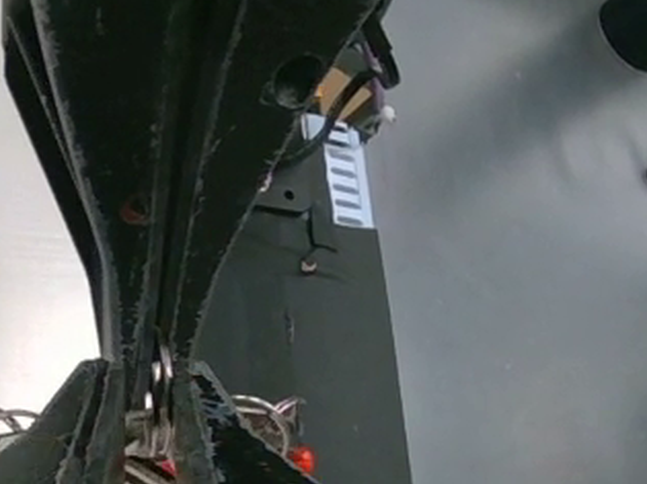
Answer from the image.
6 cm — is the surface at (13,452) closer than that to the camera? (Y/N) N
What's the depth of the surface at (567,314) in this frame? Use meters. Depth: 0.605 m.
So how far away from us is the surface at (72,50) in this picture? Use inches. About 4.2 in from the camera.
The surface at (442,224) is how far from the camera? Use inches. Approximately 22.6 in.
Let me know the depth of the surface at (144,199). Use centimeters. It's about 13.5 cm away.
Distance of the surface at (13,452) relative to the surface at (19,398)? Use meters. I'd say 0.310 m.
